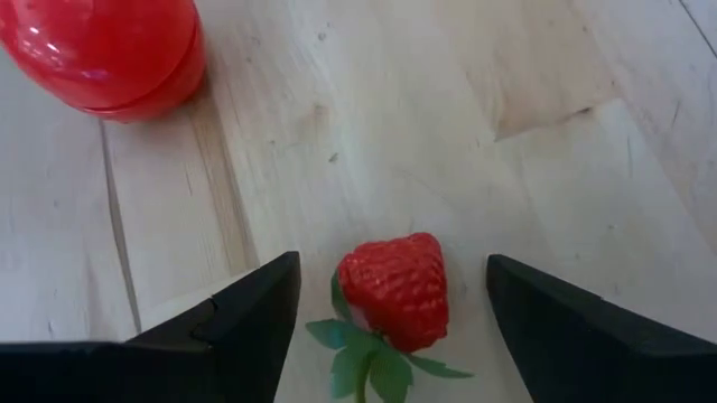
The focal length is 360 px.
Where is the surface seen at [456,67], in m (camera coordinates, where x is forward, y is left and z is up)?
(0.126, -0.033, 0.048)

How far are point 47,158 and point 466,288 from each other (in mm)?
157

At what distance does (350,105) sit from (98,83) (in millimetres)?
75

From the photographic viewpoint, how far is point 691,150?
0.369ft

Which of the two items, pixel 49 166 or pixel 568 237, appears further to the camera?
pixel 49 166

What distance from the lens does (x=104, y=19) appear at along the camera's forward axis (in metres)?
0.10

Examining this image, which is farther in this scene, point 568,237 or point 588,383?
point 568,237

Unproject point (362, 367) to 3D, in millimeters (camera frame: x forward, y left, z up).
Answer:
(93, 0, -42)

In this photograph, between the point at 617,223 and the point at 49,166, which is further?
the point at 49,166

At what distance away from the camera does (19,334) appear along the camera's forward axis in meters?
0.12

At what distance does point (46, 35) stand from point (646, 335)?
0.15 meters

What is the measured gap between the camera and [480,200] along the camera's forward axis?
115 millimetres

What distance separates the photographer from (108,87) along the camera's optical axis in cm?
10.4

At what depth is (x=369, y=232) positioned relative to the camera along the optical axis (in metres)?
0.12

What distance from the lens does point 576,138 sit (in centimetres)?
11.7

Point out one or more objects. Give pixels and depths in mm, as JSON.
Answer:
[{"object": "red strawberry", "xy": [392, 292], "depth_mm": 85}]

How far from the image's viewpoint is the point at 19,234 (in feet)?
0.42

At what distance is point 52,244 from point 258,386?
0.338 feet
